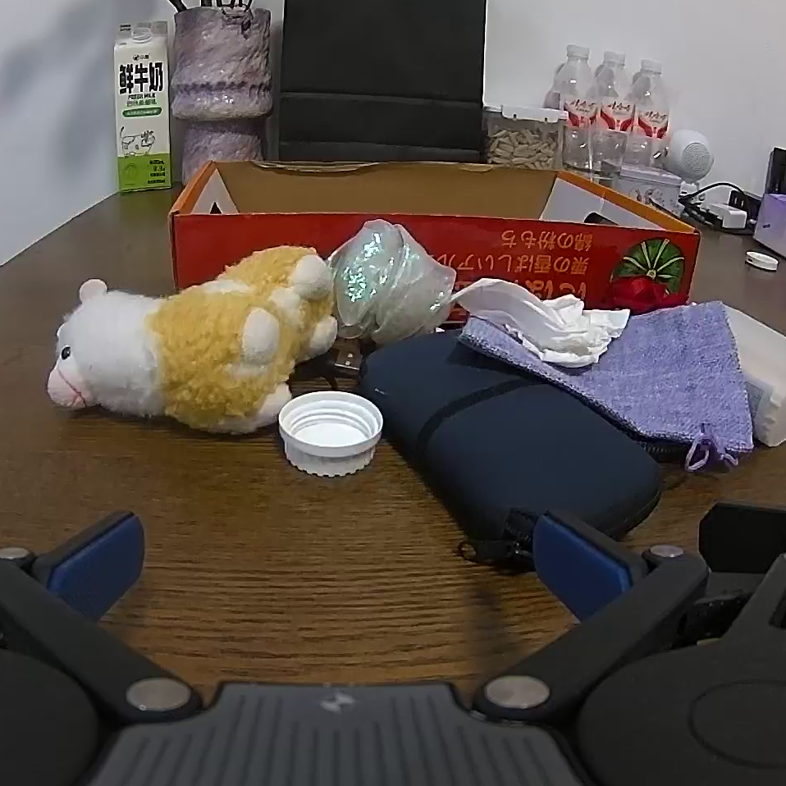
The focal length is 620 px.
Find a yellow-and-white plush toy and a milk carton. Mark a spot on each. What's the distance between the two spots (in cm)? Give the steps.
Yellow-and-white plush toy: pixel (210, 358), depth ≈ 22.9 cm
Milk carton: pixel (141, 47), depth ≈ 69.3 cm
Difference across the image ≈ 46.1 cm
Depth difference = 69.3 − 22.9 = 46.4 cm
Straight-line distance = √(difference across the image² + depth difference²) = √(46.1² + 46.4²) = 65.4 cm
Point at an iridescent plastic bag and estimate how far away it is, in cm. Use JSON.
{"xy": [392, 291], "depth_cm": 28.9}
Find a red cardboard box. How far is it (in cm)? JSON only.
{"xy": [551, 231], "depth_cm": 33.1}
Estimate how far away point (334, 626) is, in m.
0.17
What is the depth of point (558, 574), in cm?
12.4
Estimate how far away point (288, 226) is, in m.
0.32
